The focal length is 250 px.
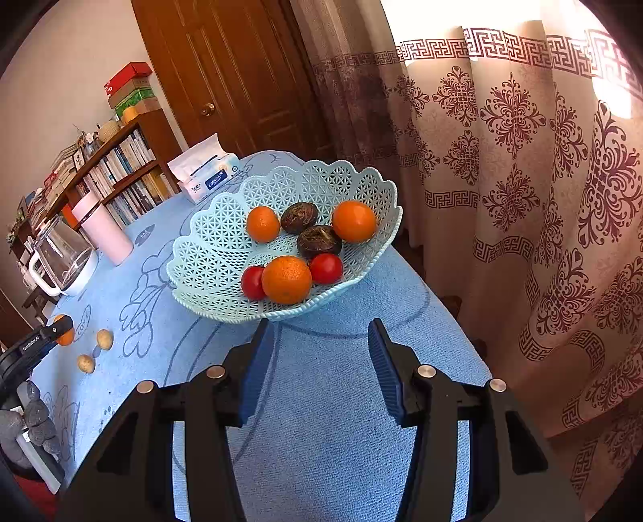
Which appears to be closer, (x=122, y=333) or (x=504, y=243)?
(x=122, y=333)

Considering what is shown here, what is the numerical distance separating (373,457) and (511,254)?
20.72 inches

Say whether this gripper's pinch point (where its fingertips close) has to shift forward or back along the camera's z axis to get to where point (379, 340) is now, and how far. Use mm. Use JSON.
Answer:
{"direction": "back", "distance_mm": 29}

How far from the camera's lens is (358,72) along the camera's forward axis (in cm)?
65.1

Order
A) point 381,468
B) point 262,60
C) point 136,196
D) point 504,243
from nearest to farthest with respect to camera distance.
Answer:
point 381,468
point 504,243
point 262,60
point 136,196

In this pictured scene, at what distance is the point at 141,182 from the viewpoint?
1.053 meters

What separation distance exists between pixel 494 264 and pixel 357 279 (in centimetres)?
46.1

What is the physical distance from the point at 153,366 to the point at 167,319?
59mm

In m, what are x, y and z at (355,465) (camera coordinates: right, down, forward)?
(0.019, 0.107, 0.097)

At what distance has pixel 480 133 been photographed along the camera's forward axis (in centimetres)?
29.7

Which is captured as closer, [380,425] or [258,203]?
[380,425]

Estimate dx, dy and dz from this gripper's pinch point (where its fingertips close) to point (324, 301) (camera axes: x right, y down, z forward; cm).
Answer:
(0.2, -1.4, 1.3)

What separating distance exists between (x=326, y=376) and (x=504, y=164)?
402mm

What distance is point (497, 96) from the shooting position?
0.225 m

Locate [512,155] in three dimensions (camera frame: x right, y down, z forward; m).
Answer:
(0.317, -0.176, 0.281)

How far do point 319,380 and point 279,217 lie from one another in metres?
0.199

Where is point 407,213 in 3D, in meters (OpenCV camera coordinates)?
(0.376, -0.209, 0.988)

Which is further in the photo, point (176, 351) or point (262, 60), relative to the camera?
point (262, 60)

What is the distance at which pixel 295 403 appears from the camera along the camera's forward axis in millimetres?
137

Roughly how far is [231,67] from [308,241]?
126.0cm

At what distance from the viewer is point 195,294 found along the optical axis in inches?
7.31

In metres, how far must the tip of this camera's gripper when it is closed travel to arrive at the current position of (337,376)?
0.040

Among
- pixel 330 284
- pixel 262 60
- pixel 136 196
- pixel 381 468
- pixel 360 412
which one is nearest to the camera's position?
pixel 381 468

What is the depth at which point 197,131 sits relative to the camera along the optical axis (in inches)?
43.09

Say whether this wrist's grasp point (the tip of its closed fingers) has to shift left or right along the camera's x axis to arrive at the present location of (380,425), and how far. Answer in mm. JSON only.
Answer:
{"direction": "right", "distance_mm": 33}

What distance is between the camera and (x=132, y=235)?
18.09 inches

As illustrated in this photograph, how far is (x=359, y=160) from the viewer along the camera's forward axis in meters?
0.902
